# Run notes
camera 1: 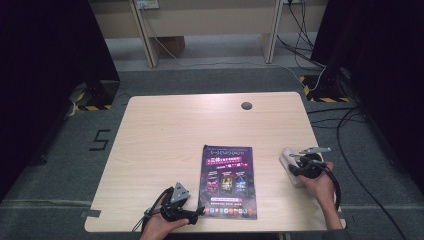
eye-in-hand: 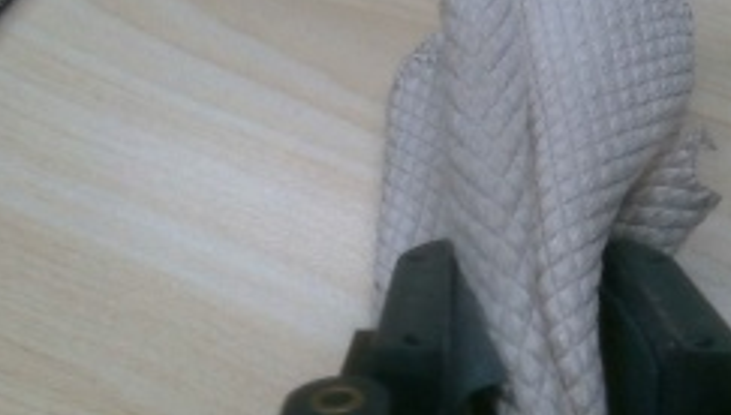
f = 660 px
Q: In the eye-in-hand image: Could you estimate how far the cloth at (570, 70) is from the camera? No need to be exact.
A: ~0.09 metres
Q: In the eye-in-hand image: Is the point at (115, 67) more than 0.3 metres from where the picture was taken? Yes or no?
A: no
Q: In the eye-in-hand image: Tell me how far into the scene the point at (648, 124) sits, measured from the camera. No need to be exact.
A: ~0.09 metres
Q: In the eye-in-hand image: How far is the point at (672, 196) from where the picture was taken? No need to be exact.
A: ~0.10 metres
